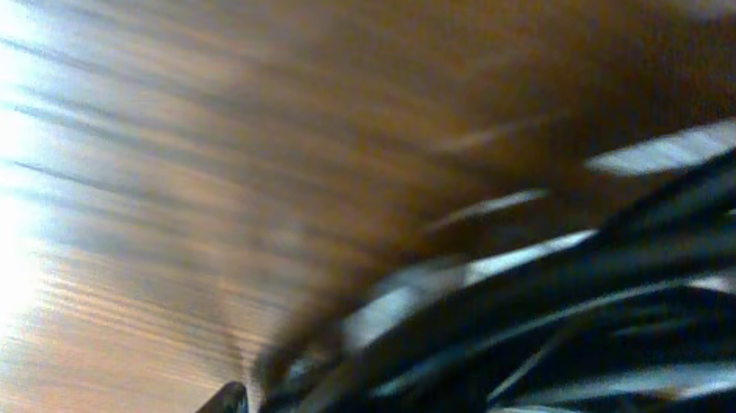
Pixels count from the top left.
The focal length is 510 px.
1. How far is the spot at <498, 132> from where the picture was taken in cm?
Approx. 6.0 cm
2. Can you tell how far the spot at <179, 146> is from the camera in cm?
Approx. 6.3 cm
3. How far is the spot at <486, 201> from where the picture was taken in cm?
Approx. 6.6 cm
